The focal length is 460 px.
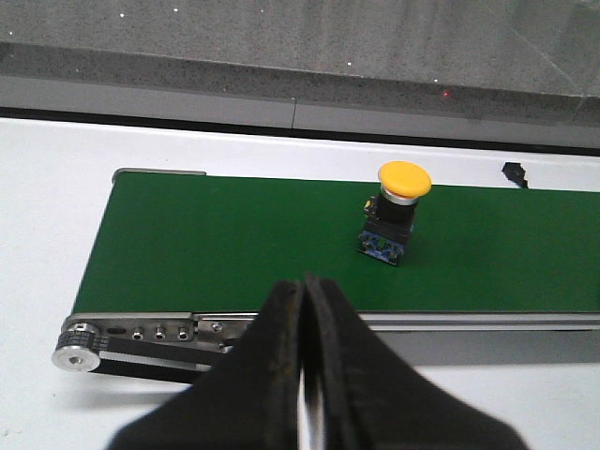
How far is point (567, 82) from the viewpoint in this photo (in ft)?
2.049

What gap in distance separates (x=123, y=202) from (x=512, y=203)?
1.163ft

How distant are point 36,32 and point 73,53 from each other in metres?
0.058

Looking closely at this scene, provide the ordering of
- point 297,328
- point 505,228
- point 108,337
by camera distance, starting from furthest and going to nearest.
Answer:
point 505,228, point 108,337, point 297,328

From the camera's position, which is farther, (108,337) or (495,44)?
(495,44)

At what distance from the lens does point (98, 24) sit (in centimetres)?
56.7

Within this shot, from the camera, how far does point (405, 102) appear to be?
23.13 inches

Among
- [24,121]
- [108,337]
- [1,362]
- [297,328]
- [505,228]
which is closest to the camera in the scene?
[297,328]

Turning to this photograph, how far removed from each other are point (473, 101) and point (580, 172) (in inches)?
7.51

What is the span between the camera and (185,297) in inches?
12.36

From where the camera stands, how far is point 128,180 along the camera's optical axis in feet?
1.305

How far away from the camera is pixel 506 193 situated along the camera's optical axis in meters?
0.455

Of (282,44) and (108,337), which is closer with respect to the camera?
(108,337)

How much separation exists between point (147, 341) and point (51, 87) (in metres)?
0.392

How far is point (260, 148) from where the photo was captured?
1.916 feet

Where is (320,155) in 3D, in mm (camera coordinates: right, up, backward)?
(25, 63, -591)

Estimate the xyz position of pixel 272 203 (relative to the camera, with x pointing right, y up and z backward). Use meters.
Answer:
(-0.025, 0.000, -0.401)

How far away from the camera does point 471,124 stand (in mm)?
629

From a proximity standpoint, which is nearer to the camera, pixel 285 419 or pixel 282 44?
pixel 285 419

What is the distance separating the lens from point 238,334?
0.319 metres

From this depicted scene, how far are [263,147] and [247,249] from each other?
255 mm

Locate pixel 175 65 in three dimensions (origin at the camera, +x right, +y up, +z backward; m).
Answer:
(-0.144, 0.161, -0.534)

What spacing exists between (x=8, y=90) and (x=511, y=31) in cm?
74.3
